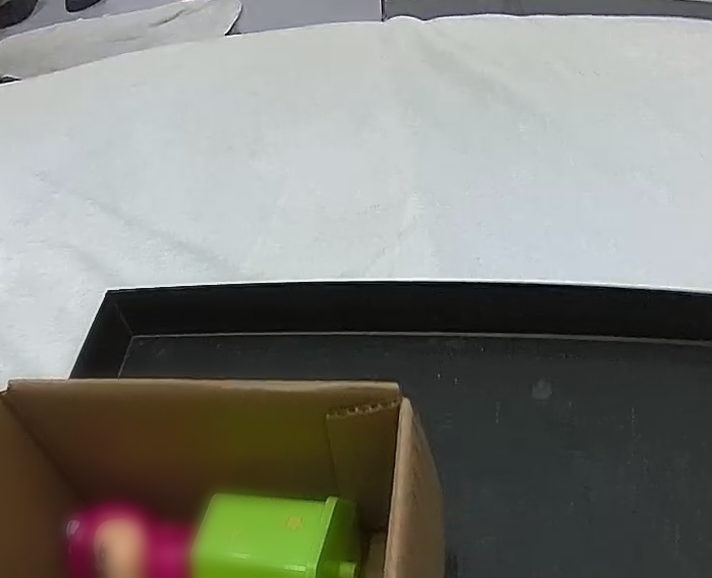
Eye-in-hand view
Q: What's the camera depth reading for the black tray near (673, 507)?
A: About 28.1 cm
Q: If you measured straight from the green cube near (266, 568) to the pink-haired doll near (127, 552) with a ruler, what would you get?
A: About 6.0 cm
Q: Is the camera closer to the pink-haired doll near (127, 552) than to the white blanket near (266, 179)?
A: Yes
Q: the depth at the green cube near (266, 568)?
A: About 22.4 cm
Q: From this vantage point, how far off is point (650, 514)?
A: About 28.0 cm
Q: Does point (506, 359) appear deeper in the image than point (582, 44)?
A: No
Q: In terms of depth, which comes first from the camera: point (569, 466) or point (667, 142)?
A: Point (569, 466)
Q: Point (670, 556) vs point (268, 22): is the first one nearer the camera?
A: Yes
